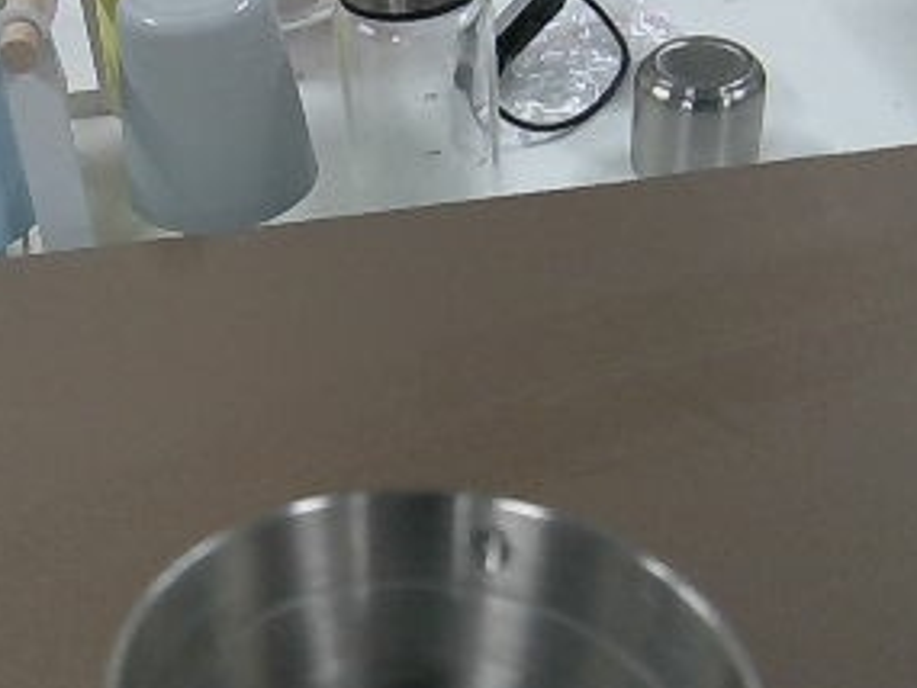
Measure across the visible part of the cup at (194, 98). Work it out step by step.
Actual size ≈ 6.1 cm
Endpoints: (125, 113), (292, 79)
Apparent size = √((292 - 125)² + (113 - 79)²) = 170 px
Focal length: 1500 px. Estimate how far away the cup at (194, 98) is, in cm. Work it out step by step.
Depth = focal length · actual size / apparent size = 1500 · 6.1 / 170 = 53.8 cm
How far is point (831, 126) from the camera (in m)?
0.70
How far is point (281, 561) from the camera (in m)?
0.22
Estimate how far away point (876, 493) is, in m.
0.40
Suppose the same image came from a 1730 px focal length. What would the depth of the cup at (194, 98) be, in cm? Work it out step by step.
Depth = focal length · actual size / apparent size = 1730 · 6.1 / 170 = 62.1 cm
